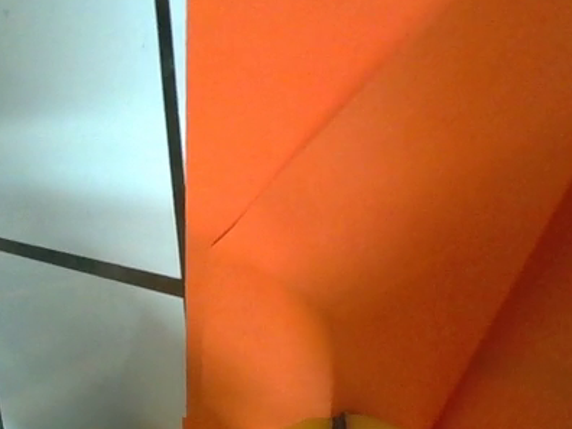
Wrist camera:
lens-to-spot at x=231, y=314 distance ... 10.5 centimetres
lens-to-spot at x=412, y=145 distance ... 7.6 centimetres
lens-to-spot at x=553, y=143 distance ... 6.5 centimetres
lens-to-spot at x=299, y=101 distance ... 8.6 centimetres
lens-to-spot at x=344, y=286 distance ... 8.7 centimetres
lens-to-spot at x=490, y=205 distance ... 7.1 centimetres
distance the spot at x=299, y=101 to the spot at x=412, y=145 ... 2.0 centimetres
